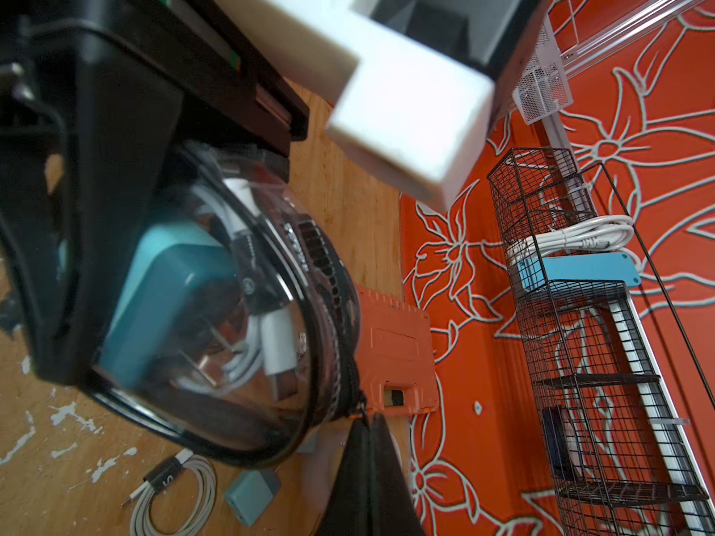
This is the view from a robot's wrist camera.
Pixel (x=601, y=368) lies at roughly 449 mm from the camera.
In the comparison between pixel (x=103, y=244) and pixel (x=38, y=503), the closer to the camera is pixel (x=103, y=244).
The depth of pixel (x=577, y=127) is 584 mm.
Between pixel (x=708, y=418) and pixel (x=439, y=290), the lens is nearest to pixel (x=708, y=418).
